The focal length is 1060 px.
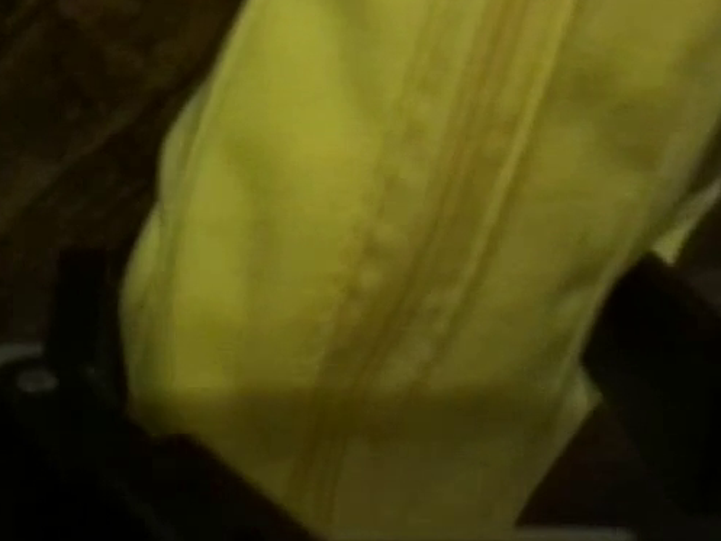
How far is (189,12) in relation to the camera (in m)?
0.163

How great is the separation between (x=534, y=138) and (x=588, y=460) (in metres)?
0.118

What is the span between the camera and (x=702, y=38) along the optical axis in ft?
0.429

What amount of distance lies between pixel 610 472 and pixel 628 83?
0.400 ft

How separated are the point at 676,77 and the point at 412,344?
44mm

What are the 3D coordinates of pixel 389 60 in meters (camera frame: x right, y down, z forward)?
(0.003, -0.025, 0.126)

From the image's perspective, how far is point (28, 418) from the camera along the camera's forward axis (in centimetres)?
10.7

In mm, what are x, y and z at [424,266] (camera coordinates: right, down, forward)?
(7, -1, 131)

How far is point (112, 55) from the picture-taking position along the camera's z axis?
0.163 m

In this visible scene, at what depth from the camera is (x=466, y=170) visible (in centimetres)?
12.8

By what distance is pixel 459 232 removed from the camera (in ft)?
0.428

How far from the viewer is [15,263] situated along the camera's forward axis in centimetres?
17.6

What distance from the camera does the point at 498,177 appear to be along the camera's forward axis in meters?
0.129

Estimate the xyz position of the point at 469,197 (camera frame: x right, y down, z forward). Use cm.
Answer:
(1.2, -0.9, 12.9)

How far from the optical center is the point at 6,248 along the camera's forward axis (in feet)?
0.573
